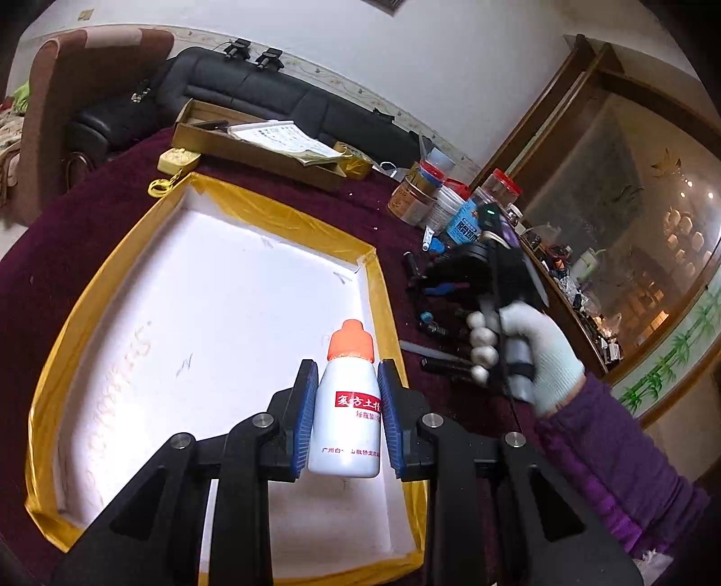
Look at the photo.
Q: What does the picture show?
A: A black gripper holds a small bottle over a shallow, tape-edged tray on a cloth-covered table, while a gloved hand holds a black device nearby in a living room.
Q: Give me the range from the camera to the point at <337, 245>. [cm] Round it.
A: About 32 centimetres.
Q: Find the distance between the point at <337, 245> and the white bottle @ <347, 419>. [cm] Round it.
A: About 25 centimetres.
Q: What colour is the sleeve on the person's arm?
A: Purple
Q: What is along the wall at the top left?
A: It is a black sofa.
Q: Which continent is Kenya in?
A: Africa
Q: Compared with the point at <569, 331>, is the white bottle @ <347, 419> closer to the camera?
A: Yes.
